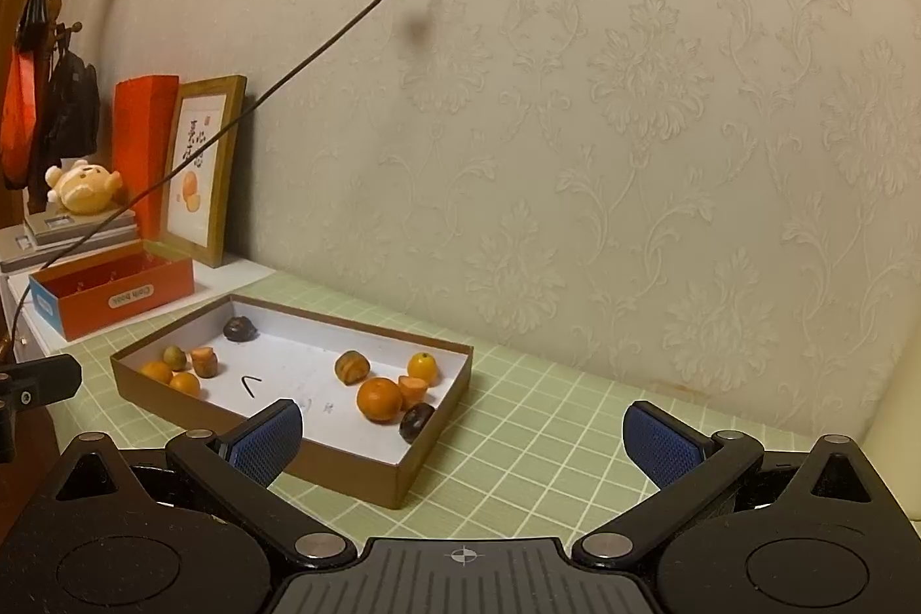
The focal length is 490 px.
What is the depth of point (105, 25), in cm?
111.7
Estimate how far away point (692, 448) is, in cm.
9.7
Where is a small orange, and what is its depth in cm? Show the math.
Pixel: (378, 396)
Endpoints: (356, 400), (402, 400)
Apparent size = 402 − 356 = 46 px
Physical size ≈ 4.3 cm
Distance = focal length × physical size ÷ apparent size = 490 × 4.3 ÷ 46 = 45.8 cm
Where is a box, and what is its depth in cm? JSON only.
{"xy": [353, 456], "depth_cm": 33.1}
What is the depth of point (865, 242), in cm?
39.5
